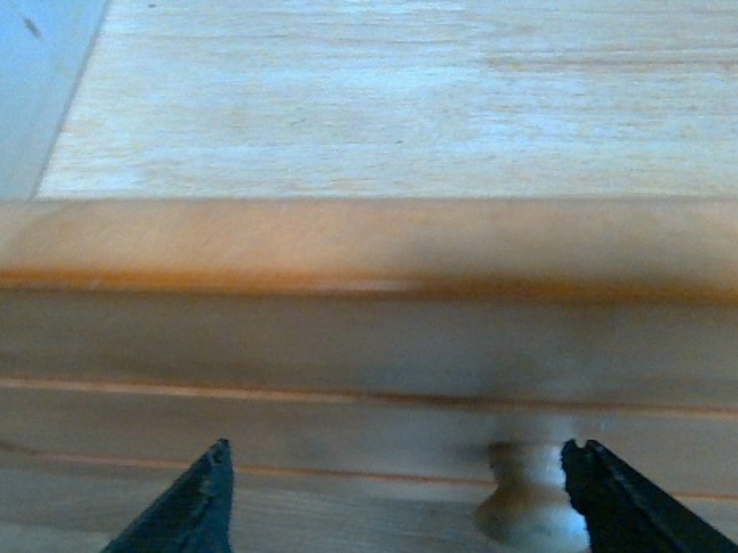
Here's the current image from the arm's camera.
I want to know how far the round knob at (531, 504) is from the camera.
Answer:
0.107 m
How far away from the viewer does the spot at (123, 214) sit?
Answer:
0.079 m
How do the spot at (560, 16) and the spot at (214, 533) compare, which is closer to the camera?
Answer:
the spot at (214, 533)
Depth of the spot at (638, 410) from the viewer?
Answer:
0.097 m
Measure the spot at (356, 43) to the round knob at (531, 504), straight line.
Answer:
0.189 m
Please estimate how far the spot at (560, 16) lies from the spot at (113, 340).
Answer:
0.209 m
